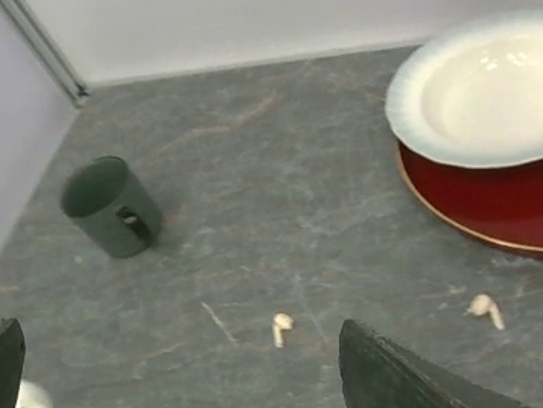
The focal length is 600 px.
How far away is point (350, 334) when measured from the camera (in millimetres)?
142

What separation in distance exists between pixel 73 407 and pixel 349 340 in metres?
0.520

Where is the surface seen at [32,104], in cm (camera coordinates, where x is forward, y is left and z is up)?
(93.0, 38.5, 16.2)

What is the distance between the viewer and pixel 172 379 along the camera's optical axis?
1.844 ft

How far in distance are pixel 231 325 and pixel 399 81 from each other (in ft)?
1.009

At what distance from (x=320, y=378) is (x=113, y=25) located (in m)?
0.622

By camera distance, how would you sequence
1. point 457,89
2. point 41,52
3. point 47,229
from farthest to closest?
point 41,52 > point 47,229 > point 457,89

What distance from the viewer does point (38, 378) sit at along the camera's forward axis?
2.022 feet

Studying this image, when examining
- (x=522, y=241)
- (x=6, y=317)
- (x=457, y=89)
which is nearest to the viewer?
(x=522, y=241)

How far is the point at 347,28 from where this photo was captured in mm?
794

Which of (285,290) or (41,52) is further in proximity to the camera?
(41,52)

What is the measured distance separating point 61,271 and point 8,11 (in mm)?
432

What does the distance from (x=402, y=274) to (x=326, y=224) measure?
100 mm

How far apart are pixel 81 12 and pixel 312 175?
465 millimetres

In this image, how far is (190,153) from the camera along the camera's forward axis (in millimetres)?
770

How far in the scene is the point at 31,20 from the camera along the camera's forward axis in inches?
35.62

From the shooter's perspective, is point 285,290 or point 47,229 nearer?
point 285,290

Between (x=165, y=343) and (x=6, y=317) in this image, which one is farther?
(x=6, y=317)

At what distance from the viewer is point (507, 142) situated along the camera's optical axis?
58.1cm

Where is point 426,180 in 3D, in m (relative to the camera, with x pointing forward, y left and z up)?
(0.598, -0.146, 0.021)

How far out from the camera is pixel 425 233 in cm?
57.8

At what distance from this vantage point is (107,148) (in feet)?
2.755

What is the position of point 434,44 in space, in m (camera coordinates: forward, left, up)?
(0.668, -0.168, 0.166)
